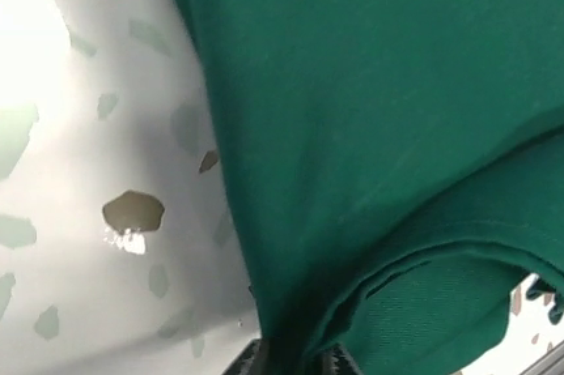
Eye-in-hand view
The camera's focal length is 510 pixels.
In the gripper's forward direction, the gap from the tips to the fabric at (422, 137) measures 62mm.
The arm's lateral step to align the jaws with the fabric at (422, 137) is 41mm right.
